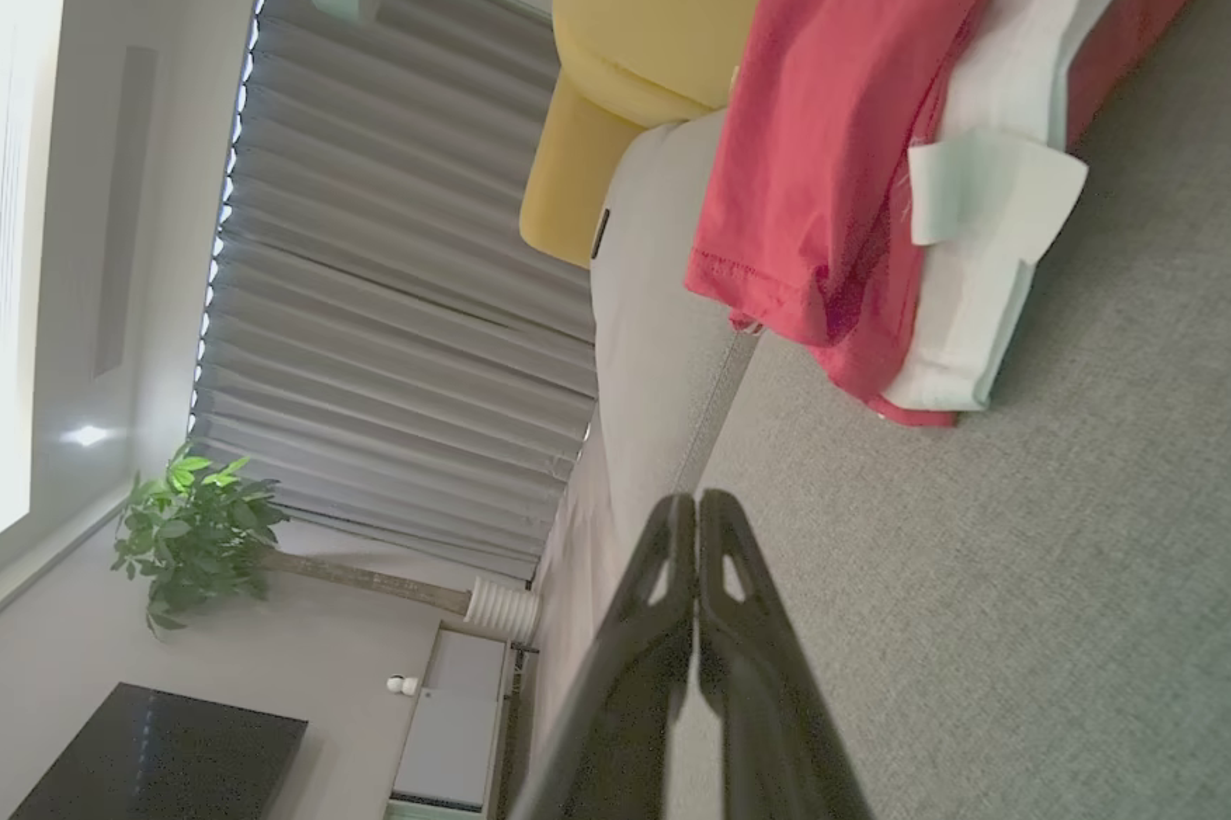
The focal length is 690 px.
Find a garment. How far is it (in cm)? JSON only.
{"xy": [997, 187], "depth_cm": 17.5}
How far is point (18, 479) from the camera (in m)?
2.86
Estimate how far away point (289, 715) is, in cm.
287.7
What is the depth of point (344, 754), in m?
2.81
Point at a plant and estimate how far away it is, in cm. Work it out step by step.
Location: (198, 538)
Endpoints: (115, 561), (271, 504)
Span in pixels = √((271 − 115)² + (561 − 504)²) = 166 px
Real span ≈ 71.5 cm
Depth = focal length × real span ÷ span in pixels = 690 × 71.5 ÷ 166 = 297.2 cm
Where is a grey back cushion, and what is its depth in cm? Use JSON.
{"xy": [671, 355], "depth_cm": 72.9}
